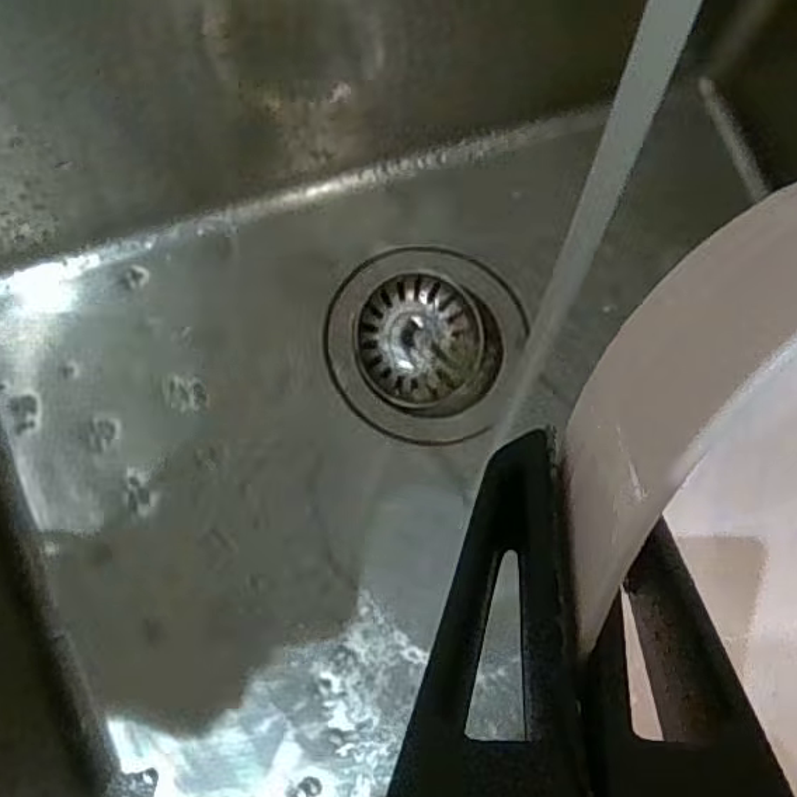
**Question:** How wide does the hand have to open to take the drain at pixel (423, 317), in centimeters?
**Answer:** 10.7

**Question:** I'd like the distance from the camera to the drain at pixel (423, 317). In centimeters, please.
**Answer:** 52.5

